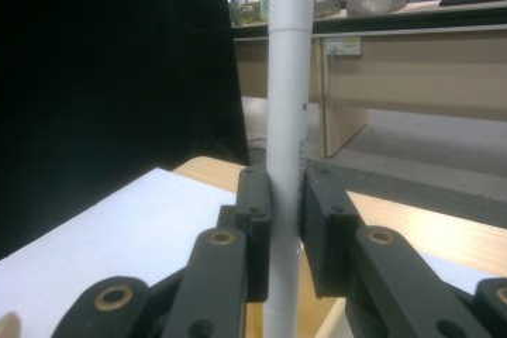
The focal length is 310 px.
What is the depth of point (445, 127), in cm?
205.1
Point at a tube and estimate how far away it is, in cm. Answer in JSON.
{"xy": [279, 316], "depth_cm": 10.8}
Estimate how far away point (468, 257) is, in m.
0.325
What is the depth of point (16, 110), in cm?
71.2
